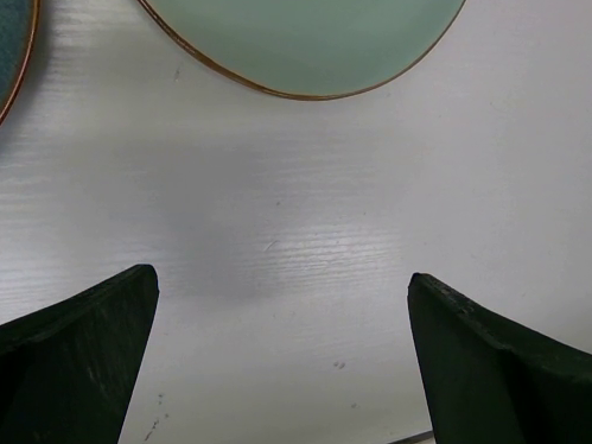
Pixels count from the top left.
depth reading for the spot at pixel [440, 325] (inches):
5
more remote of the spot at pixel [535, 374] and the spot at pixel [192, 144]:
spot at pixel [192, 144]
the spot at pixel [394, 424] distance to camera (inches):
14
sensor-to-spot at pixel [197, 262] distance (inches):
10
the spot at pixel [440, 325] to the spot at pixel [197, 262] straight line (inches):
7
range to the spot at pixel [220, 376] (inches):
11
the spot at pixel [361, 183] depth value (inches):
11
